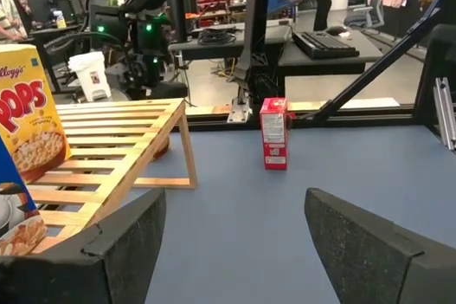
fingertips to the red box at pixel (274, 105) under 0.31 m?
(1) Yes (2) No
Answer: 2
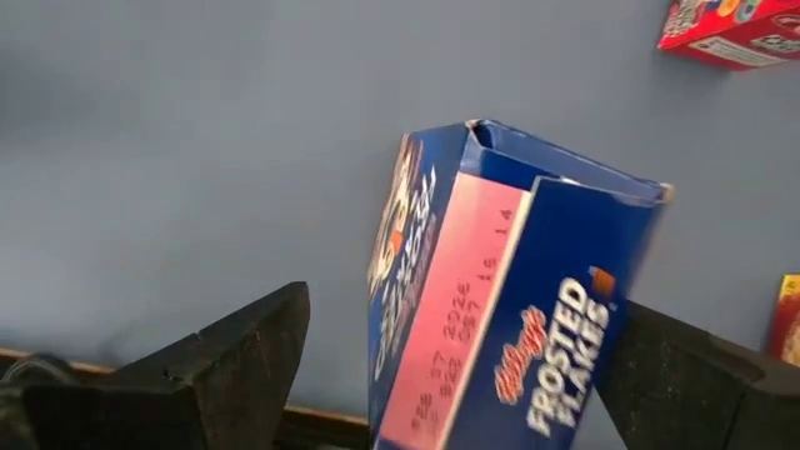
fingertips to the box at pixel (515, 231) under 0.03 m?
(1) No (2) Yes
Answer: 1
